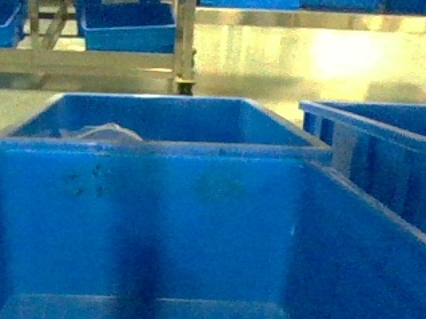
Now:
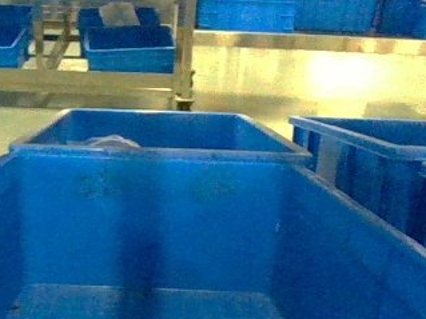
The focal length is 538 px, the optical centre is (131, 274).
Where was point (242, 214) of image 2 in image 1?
[253, 216]
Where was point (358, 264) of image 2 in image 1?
[399, 290]
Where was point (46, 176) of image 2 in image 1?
[32, 174]
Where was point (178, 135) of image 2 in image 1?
[180, 123]
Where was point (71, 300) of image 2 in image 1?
[61, 313]
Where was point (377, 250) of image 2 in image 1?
out of view
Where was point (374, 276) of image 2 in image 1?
[422, 309]
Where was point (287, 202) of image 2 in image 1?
[305, 203]
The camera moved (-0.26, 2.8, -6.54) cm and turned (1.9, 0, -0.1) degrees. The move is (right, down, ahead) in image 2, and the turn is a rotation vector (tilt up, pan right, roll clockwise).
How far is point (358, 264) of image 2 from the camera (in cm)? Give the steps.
Match in image 1: (399, 290)
Lens distortion: small
With the camera's turn undone = (399, 290) rotated by (-1.9, 0, 0.1) degrees = (399, 308)
Disparity in y = 308 - 264 = 44 px
Pixels from centre = 308 - 274 = 34 px
Depth = (focal length · move down - pixels from centre · move ahead) / disparity = (538 · 2.8 - 34 · (-6.54)) / 44 = (1506.4 - (-222.36)) / 44 = 1728.76 / 44 = 39.3 cm
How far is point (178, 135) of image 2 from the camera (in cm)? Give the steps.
Match in image 1: (180, 123)
Lens distortion: small
With the camera's turn undone = (180, 123) rotated by (-1.9, 0, 0.1) degrees = (180, 142)
Disparity in y = 142 - 135 = 7 px, too small to triangulate
Estimated depth ≈ 104.1 cm
